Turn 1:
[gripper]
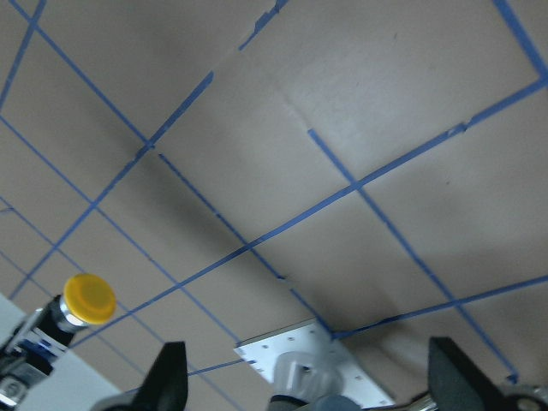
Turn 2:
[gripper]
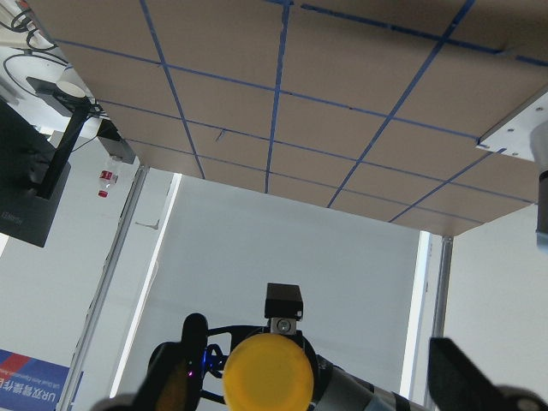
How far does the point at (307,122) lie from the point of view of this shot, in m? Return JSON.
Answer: {"estimate_m": 0.920}
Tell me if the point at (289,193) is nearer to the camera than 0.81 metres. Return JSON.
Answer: {"estimate": false}
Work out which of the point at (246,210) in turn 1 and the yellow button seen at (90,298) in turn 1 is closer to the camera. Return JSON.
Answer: {"estimate": "yellow button seen at (90,298) in turn 1"}
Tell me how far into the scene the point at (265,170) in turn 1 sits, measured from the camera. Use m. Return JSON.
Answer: {"estimate_m": 0.596}
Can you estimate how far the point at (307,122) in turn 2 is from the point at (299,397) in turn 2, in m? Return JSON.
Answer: {"estimate_m": 0.711}
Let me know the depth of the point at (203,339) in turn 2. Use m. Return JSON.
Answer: {"estimate_m": 0.377}
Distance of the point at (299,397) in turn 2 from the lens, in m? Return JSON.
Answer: {"estimate_m": 0.295}
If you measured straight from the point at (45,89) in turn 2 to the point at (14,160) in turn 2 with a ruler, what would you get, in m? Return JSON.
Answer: {"estimate_m": 0.237}
